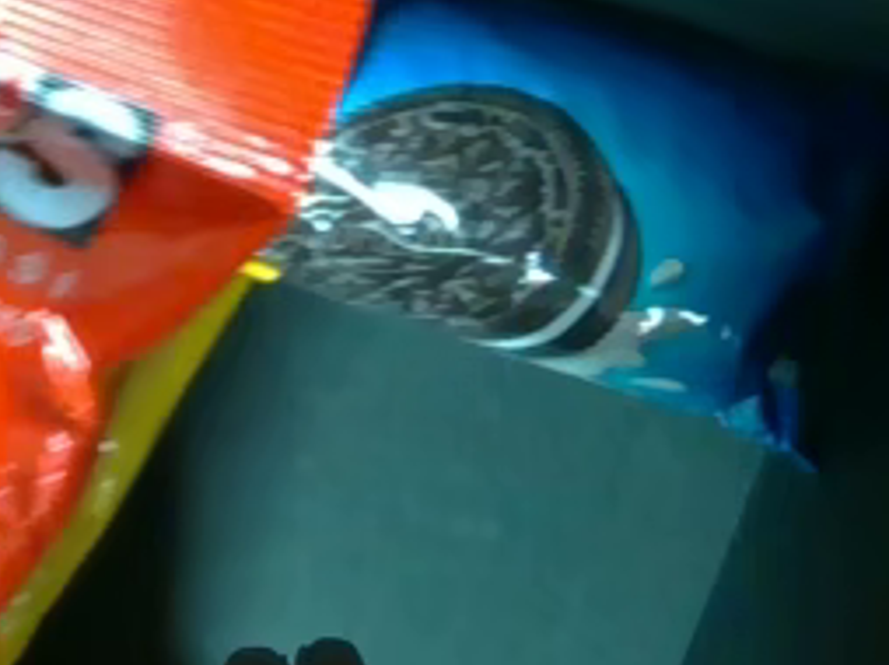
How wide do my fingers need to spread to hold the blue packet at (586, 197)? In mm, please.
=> 38 mm
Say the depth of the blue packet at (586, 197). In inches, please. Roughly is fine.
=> 5 in
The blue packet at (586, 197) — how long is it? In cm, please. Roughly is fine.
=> 6 cm
